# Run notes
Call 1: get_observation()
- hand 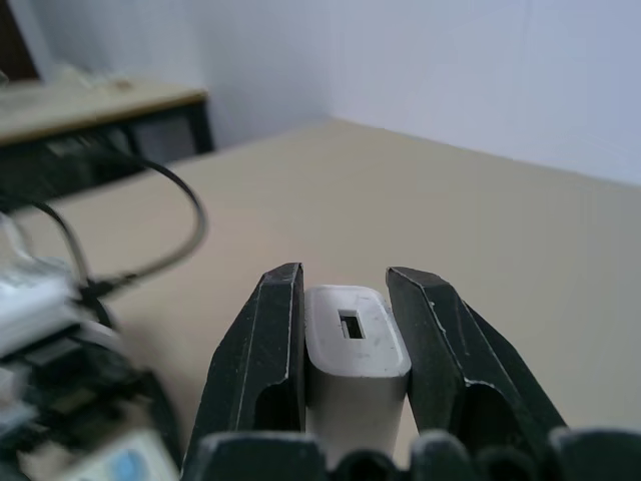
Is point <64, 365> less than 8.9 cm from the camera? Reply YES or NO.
NO
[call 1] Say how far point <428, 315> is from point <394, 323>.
approximately 2 cm
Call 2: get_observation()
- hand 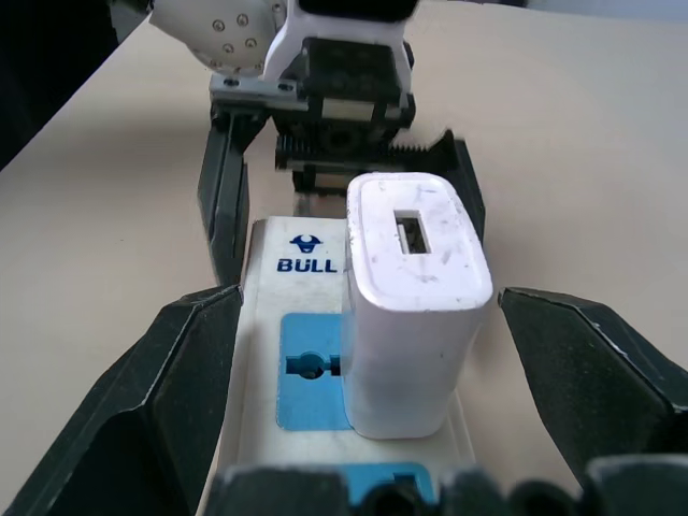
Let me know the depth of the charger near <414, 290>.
approximately 8 cm
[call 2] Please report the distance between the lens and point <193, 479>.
approximately 7 cm
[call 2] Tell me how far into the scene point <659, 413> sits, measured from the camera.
approximately 6 cm
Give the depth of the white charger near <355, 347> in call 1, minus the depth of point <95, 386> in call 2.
2 cm
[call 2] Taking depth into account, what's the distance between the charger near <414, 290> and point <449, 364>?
approximately 2 cm
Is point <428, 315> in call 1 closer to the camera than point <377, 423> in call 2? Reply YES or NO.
YES
